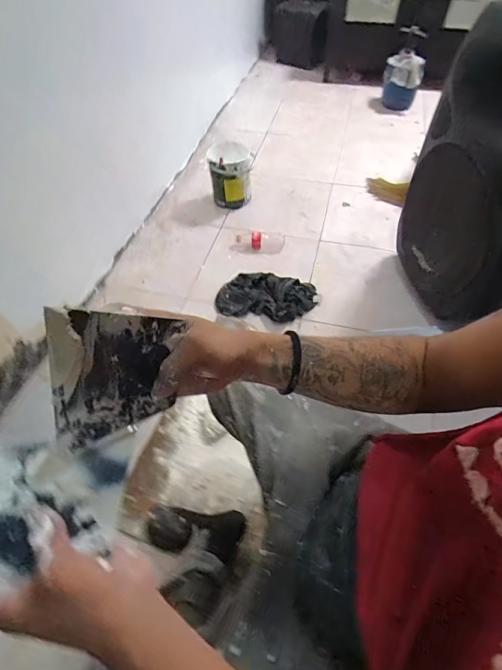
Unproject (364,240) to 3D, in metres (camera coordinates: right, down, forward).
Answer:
(0.428, -0.356, 1.373)

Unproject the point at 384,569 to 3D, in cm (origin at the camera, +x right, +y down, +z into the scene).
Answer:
(12.4, 21.7, 33.7)

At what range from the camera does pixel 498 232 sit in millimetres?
944

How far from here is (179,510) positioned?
0.812 metres

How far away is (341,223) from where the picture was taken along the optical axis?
143.7cm

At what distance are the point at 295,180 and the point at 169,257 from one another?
77.9cm

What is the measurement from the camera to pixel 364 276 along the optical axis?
129.2 centimetres

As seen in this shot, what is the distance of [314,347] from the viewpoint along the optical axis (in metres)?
0.360

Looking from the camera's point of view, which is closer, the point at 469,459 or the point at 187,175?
the point at 469,459

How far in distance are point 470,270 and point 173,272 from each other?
0.970 meters

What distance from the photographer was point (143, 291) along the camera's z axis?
1.275m

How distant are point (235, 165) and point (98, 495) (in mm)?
1360

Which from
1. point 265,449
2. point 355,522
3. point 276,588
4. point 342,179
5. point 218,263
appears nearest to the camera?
point 355,522

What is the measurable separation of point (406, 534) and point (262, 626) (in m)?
0.213

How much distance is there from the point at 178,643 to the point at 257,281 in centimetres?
104.1

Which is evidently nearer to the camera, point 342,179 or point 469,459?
point 469,459

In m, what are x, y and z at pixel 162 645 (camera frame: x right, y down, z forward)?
(-0.057, 0.198, 0.234)

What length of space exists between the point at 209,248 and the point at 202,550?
1043mm

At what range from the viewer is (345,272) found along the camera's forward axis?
4.306ft

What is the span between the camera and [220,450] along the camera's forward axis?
0.915m

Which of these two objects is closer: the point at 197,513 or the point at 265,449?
the point at 265,449

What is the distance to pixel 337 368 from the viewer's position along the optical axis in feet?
1.194

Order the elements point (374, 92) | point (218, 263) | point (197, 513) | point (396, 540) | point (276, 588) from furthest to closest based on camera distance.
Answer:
point (374, 92) → point (218, 263) → point (197, 513) → point (276, 588) → point (396, 540)
